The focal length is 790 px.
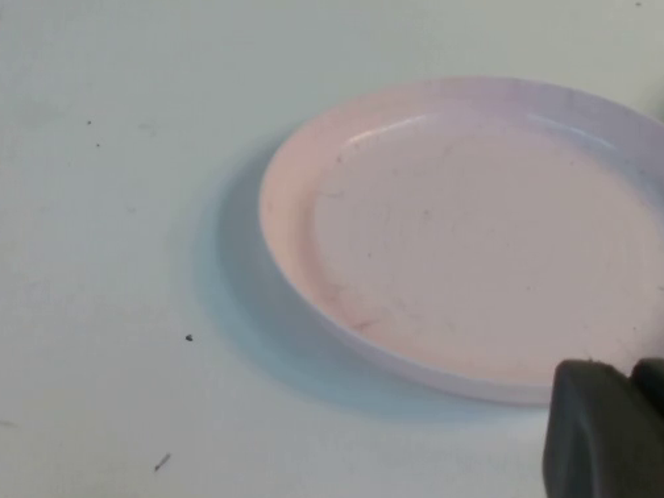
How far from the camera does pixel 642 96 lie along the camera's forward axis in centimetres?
39.7

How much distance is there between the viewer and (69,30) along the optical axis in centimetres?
47.0

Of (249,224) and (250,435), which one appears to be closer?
(250,435)

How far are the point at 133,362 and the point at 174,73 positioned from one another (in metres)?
0.202

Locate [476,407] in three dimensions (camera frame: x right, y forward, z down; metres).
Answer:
(0.047, 0.264, 0.052)

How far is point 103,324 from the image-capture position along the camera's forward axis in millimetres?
297

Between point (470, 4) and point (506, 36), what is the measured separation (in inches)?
1.68

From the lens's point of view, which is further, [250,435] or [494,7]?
[494,7]

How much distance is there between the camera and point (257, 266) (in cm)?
31.7

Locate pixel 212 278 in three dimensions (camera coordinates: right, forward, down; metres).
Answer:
(-0.047, 0.313, 0.012)

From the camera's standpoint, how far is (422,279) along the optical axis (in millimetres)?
306

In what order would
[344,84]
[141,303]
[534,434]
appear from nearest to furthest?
1. [534,434]
2. [141,303]
3. [344,84]

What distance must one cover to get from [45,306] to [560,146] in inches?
9.11

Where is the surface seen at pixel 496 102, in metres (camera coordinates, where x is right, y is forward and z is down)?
(0.078, 0.380, -0.070)

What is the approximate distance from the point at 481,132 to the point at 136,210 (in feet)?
0.531

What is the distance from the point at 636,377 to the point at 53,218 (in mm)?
289

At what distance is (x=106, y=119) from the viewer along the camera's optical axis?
15.73 inches

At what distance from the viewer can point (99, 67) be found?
43.7cm

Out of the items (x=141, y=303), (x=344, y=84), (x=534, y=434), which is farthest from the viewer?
(x=344, y=84)

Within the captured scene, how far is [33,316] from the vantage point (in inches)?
11.86

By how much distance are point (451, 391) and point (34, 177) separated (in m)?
0.221

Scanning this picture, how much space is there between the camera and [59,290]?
1.022ft

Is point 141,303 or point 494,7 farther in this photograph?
point 494,7
